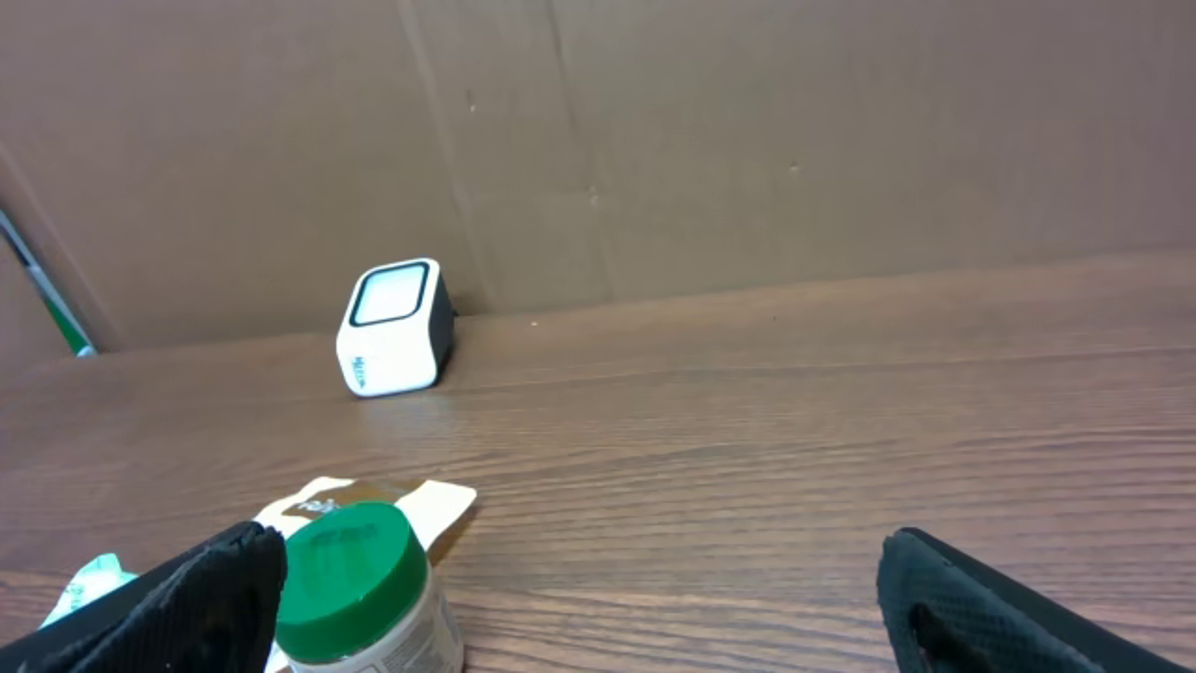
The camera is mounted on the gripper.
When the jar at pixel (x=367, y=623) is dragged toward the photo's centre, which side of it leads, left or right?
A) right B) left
A)

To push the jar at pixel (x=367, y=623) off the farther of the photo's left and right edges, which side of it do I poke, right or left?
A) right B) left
B)

